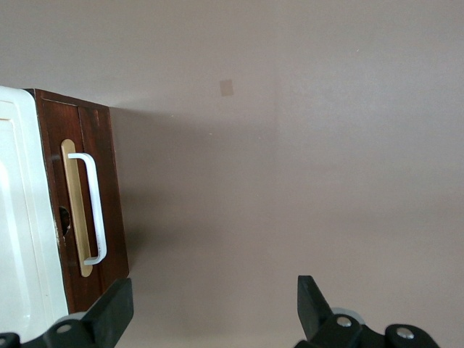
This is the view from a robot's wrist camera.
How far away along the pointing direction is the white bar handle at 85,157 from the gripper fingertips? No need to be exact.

25cm

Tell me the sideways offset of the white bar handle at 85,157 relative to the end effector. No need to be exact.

Left 20cm

